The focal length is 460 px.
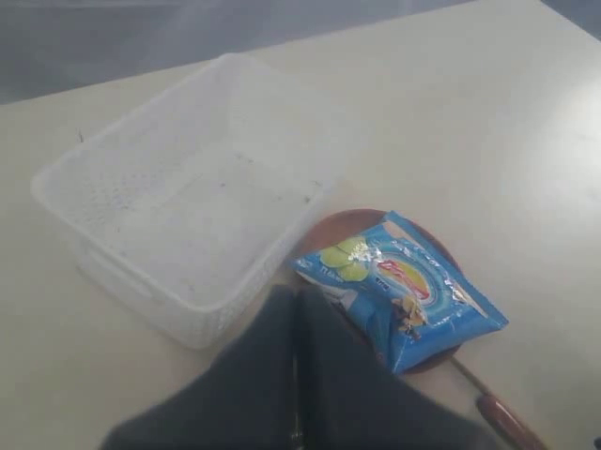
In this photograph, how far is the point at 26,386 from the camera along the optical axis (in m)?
0.308

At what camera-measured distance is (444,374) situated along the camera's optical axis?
1.187 ft

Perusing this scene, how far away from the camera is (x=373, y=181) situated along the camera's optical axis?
48.9cm

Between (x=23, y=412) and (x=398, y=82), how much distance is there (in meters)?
0.540

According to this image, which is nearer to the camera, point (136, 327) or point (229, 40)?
point (136, 327)

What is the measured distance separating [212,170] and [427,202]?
0.223m

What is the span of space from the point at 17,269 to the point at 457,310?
0.334 metres

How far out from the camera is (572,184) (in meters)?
0.541

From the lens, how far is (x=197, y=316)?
0.269 metres

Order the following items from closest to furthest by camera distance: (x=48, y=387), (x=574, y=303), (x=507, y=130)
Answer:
(x=48, y=387) → (x=574, y=303) → (x=507, y=130)

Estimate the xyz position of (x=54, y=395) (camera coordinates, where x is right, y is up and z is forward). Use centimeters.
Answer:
(-16.1, -12.6, 30.8)

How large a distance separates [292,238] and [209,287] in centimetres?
7.9

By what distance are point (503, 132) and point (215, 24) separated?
1.264ft

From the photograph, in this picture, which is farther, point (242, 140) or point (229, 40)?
point (229, 40)

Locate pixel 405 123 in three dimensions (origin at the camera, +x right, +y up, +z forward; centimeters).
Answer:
(13.0, 9.9, 56.6)

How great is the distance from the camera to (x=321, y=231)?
39.9 centimetres

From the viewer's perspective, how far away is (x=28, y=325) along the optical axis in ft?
1.095

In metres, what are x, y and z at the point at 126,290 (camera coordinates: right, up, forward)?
(-0.123, -0.061, 0.331)

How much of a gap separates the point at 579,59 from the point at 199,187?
2.241 ft

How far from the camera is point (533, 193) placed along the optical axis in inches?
20.42

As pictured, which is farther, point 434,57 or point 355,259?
point 434,57

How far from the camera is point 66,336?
0.334 metres

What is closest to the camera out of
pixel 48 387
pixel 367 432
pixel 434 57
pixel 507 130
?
pixel 367 432
